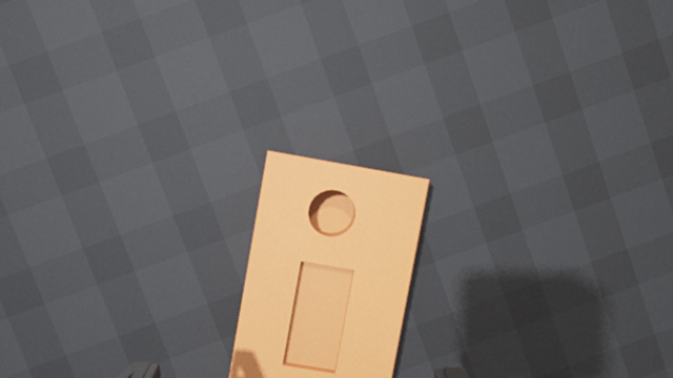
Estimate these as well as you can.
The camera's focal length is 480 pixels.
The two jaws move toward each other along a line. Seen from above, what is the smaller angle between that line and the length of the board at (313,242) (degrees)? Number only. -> 81
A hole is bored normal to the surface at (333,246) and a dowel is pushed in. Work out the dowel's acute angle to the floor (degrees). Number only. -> 90
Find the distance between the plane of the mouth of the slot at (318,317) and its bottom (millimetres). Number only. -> 3
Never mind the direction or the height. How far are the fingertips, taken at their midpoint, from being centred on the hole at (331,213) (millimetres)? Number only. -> 36
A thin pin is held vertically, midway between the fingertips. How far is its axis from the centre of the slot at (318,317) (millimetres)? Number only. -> 6
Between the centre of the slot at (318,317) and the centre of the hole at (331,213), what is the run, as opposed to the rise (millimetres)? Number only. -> 38
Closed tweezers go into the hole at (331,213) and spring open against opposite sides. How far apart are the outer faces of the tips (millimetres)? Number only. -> 17
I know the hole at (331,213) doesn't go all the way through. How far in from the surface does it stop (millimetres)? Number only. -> 9
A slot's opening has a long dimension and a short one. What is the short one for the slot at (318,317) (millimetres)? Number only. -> 20
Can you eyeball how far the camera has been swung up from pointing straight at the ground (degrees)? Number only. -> 4
